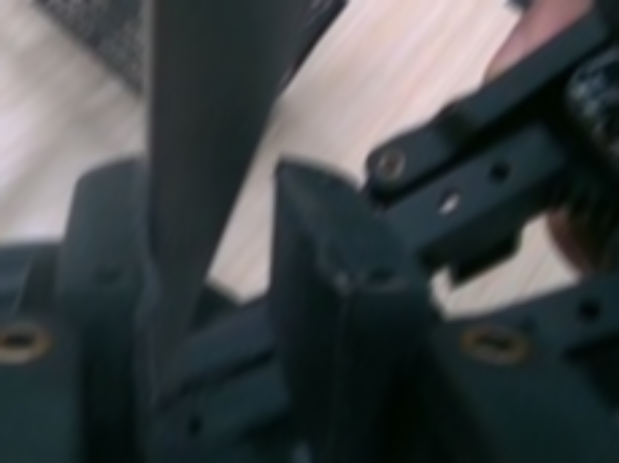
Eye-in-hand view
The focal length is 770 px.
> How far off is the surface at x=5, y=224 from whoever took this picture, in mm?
293
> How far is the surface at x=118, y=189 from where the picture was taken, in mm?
100
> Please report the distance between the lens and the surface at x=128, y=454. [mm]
78
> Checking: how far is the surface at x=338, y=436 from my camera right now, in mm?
84
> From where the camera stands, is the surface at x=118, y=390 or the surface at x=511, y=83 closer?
surface at x=118, y=390
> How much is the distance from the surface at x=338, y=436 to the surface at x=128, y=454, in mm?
22
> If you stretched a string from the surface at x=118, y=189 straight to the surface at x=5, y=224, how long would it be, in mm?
216
